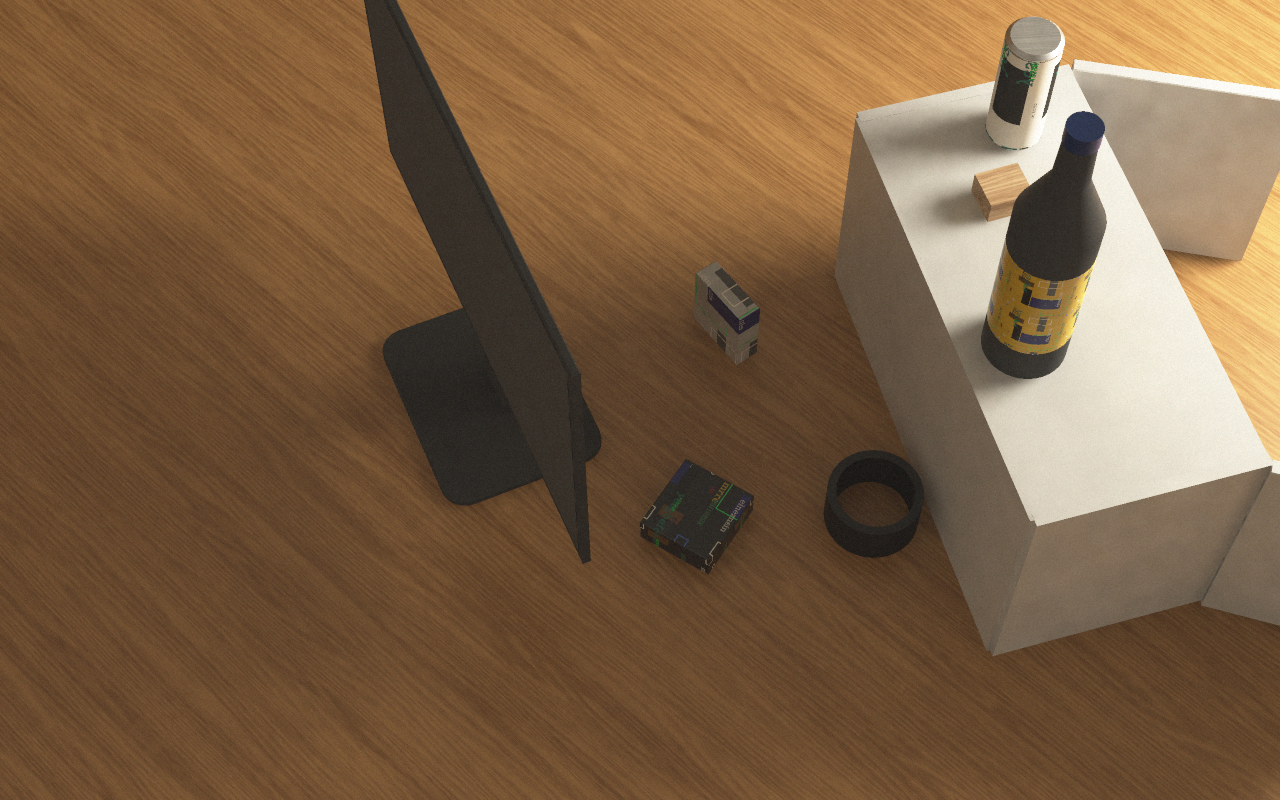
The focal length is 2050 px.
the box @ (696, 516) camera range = 2.0 metres
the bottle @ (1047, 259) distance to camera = 1.6 metres
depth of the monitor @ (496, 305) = 1.8 metres
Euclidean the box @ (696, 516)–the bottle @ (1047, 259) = 0.5 metres
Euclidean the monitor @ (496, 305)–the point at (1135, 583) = 0.6 metres
